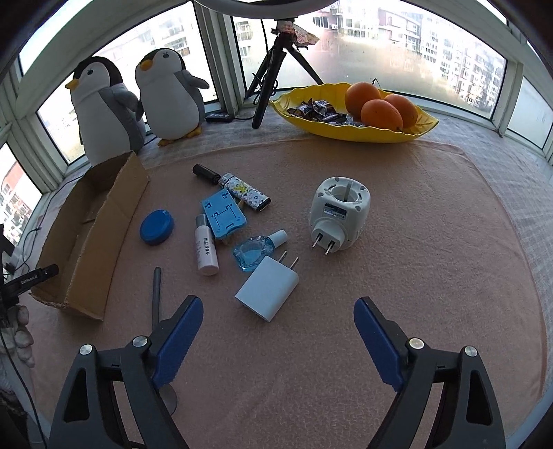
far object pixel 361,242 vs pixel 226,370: Pixel 361,242
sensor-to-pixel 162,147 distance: 38.2 centimeters
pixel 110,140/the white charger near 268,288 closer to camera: The white charger near 268,288
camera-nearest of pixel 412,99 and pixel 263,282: Pixel 263,282
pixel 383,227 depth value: 21.9 centimeters
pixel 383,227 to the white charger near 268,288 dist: 14.4 centimeters
